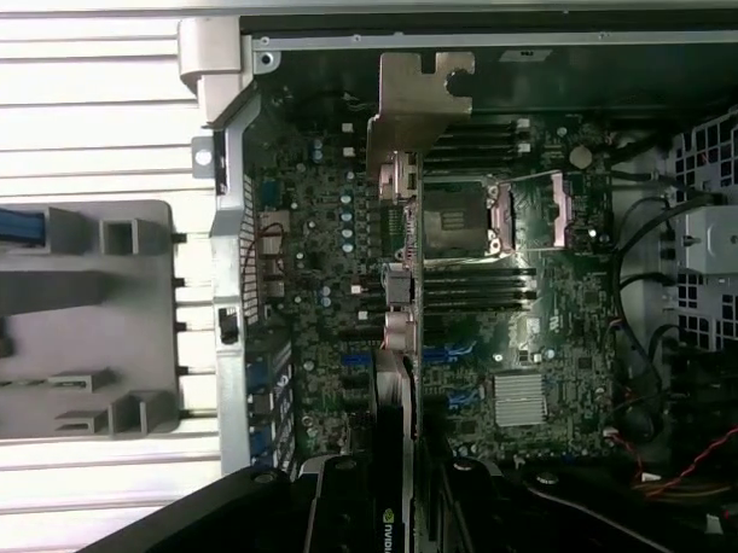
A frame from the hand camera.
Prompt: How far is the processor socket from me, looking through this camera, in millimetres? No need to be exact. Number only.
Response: 411

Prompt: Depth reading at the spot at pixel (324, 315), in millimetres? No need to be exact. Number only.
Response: 411

